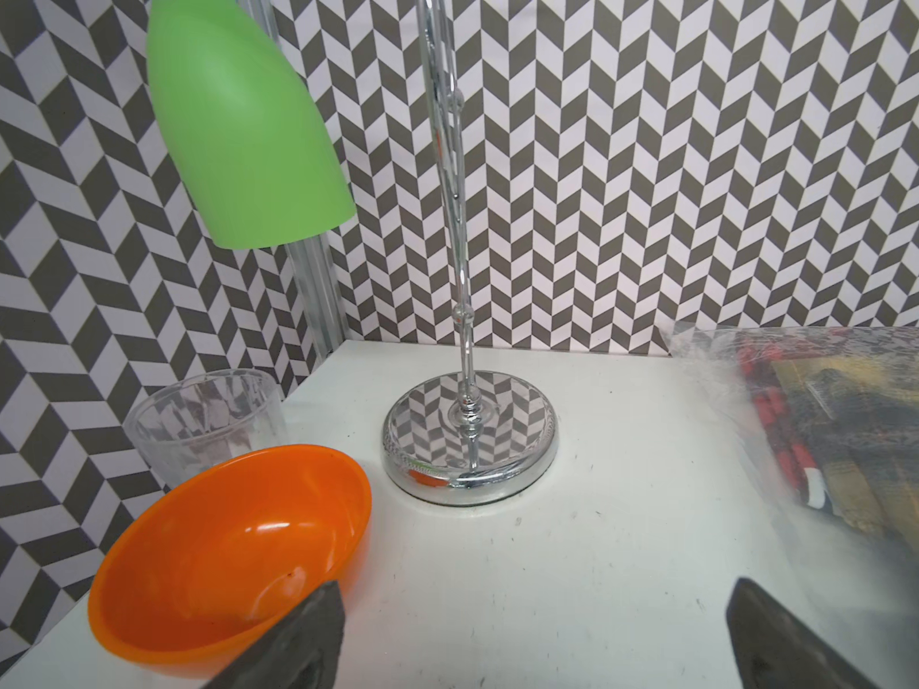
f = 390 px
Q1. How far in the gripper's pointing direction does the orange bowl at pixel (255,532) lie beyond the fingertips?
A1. 0.123 metres

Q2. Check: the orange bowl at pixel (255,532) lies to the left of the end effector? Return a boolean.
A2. True

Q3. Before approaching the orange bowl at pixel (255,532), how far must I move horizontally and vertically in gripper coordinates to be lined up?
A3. 0.170 metres to the left; 0.131 metres down

